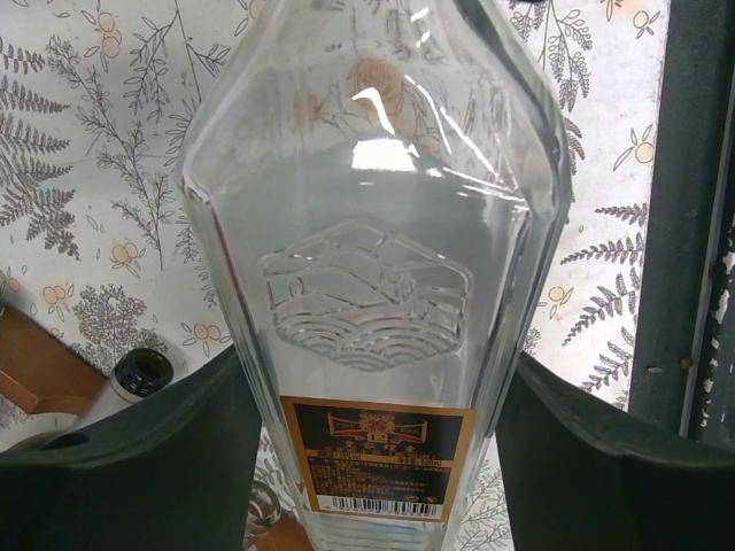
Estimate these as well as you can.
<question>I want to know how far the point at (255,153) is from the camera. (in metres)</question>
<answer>0.07 metres, roughly.</answer>
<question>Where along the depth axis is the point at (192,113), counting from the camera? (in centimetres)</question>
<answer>It's about 24 centimetres away.</answer>
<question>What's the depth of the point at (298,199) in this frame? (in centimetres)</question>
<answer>I'd estimate 7 centimetres.</answer>
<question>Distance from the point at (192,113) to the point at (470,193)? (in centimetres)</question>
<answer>approx 21 centimetres</answer>
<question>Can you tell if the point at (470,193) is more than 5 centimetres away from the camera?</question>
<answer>yes</answer>
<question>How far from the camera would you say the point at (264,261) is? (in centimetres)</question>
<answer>8 centimetres or so.</answer>
